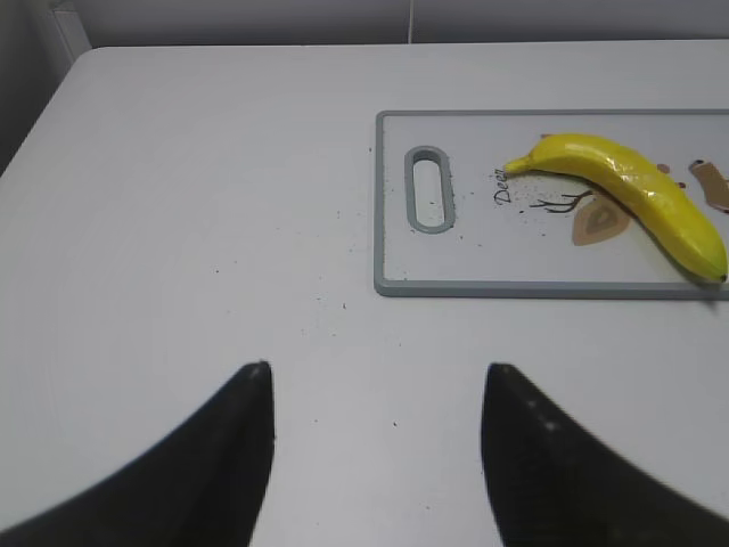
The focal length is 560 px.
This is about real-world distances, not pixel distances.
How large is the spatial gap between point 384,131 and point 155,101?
0.245 metres

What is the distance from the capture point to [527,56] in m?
0.632

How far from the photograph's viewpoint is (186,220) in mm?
474

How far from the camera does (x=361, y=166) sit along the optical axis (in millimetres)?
516

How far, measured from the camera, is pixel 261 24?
68.2 cm

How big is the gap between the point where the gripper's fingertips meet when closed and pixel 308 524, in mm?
235

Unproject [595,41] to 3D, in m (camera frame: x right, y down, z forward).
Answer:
(0.265, -0.251, 0.658)

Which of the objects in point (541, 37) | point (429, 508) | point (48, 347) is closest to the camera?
point (429, 508)

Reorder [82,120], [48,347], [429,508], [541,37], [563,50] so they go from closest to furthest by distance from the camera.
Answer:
[429,508] → [48,347] → [82,120] → [563,50] → [541,37]

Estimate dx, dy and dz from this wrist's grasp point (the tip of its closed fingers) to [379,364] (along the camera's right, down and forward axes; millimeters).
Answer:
(6, 41, 264)

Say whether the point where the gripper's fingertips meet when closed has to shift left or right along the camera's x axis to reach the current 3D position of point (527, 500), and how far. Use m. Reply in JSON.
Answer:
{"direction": "right", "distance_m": 0.023}

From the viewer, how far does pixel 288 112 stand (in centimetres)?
57.3

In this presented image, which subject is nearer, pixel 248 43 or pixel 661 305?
pixel 661 305

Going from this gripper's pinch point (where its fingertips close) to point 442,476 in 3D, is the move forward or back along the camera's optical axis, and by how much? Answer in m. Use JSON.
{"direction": "forward", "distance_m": 0.215}

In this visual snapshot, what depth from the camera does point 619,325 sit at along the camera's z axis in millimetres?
403

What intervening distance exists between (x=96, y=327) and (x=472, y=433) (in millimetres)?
274

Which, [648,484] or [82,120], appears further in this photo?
[82,120]

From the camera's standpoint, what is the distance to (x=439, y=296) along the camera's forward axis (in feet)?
1.380

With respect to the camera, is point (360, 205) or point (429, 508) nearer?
point (429, 508)

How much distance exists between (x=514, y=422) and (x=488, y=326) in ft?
1.035

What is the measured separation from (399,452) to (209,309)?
0.572ft

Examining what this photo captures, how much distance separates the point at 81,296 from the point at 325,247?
0.614 feet

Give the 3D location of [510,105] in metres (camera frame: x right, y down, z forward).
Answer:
(0.147, -0.155, 0.574)

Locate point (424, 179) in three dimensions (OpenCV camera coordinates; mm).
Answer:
(51, -70, 502)

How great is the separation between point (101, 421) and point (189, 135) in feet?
0.964

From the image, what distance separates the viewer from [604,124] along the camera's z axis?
542 millimetres

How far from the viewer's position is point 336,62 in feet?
2.073
